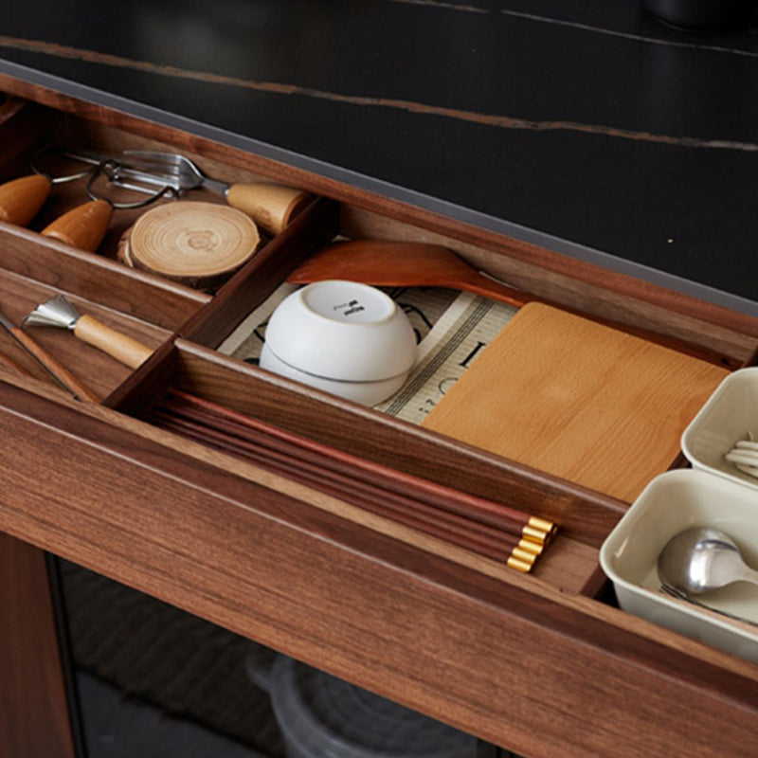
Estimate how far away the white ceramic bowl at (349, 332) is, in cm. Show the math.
Edge pixels: (267, 325), (416, 350)
Actual span across the view ≈ 9.5 cm
Apparent span = √((416 − 267)² + (350 − 325)²) = 151 px
Focal length ≈ 2590 px
Distance = focal length × actual span ÷ apparent span = 2590 × 9.5 ÷ 151 = 162.9 cm
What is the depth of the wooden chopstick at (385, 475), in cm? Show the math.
Edge pixels: (169, 404), (547, 539)
Actual span across the view ≈ 24.1 cm
Apparent span = √((547 − 169)² + (539 − 404)²) = 401 px
Distance = focal length × actual span ÷ apparent span = 2590 × 24.1 ÷ 401 = 155.7 cm
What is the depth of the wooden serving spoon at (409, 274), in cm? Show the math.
Edge pixels: (291, 274), (532, 299)
Actual span across the view ≈ 16.0 cm
Apparent span = √((532 − 291)² + (299 − 274)²) = 242 px
Distance = focal length × actual span ÷ apparent span = 2590 × 16.0 ÷ 242 = 171.2 cm
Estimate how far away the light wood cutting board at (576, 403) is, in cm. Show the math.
Edge pixels: (464, 372), (680, 451)
Actual span across the view ≈ 14.2 cm
Apparent span = √((680 − 464)² + (451 − 372)²) = 230 px
Distance = focal length × actual span ÷ apparent span = 2590 × 14.2 ÷ 230 = 159.9 cm
